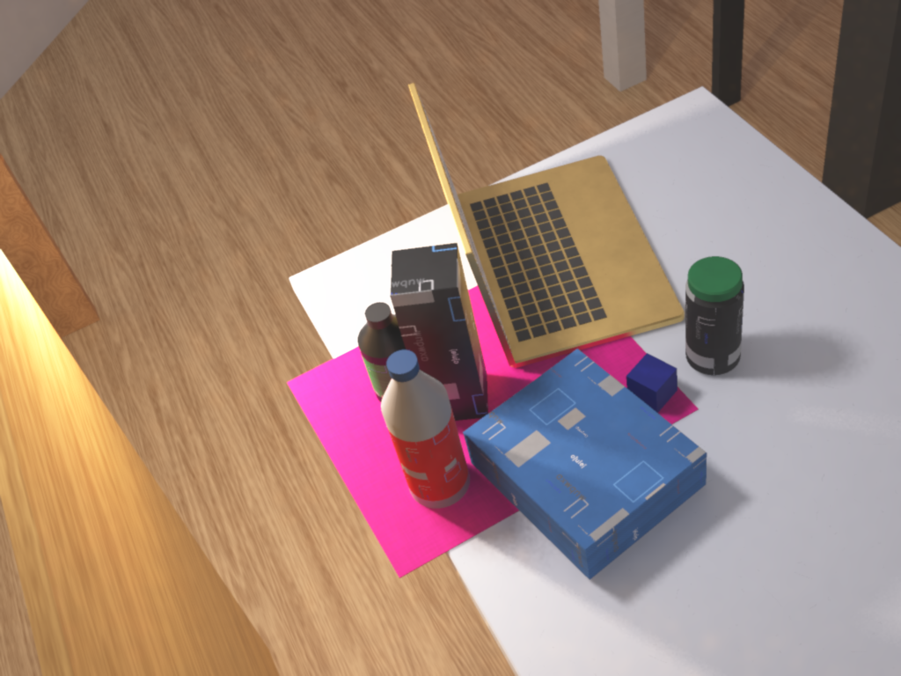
What is the distance between the camera and the laptop at x=558, y=258?
Answer:
It's about 1.38 meters away.
What is the distance between the camera and the jar at x=714, y=315?
Answer:
It's about 1.15 meters away.
What is the distance between the camera and the box at x=586, y=461?
Answer:
It's about 1.11 meters away.
What is the distance between the camera and the spot at pixel x=186, y=362?
Answer:
It's about 2.57 meters away.
What is the distance between the camera and the spot at pixel x=328, y=244?
Answer:
It's about 2.76 meters away.
What is the distance between the camera and the spot at pixel x=573, y=313?
Answer:
It's about 1.31 meters away.
How far is the box at x=586, y=461 to the laptop at x=558, y=258?
Answer:
I get 0.35 meters.
Check if the spot at pixel x=579, y=452 is closer to camera than the spot at pixel x=565, y=280. Answer yes or no.
Answer:
Yes.
